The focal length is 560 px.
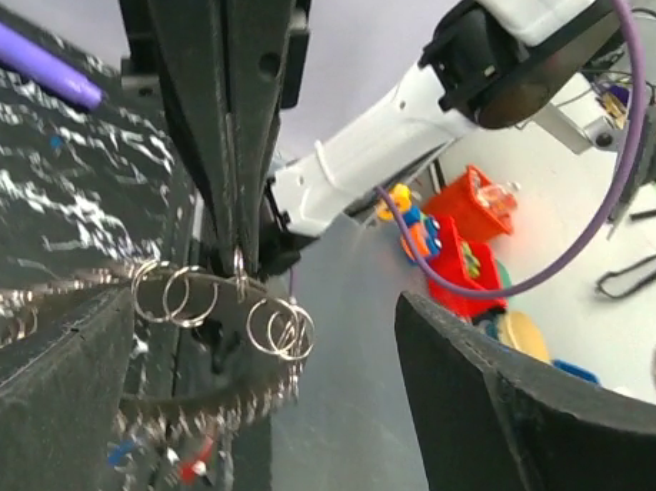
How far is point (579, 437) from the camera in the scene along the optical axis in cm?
6.5

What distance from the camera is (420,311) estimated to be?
12.7cm

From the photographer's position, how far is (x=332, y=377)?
2.343 feet

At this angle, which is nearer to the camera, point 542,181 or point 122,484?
point 122,484

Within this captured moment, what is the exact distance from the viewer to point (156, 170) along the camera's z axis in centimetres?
67.2

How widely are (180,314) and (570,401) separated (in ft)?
0.557

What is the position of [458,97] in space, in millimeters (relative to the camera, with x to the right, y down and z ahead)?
(101, -116, 448)

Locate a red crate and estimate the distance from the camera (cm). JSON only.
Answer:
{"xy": [473, 204], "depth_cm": 272.8}

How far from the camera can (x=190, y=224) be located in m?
0.671

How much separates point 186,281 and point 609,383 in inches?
97.87

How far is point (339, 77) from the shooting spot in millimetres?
804

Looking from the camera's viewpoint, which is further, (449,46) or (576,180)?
(576,180)

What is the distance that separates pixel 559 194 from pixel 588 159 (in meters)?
0.221

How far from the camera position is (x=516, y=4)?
14.71 inches

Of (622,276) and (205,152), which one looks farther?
(622,276)

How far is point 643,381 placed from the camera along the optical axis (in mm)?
2278

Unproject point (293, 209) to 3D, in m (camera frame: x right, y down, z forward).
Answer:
(-0.034, -0.036, 0.546)

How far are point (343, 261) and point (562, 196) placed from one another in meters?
2.265
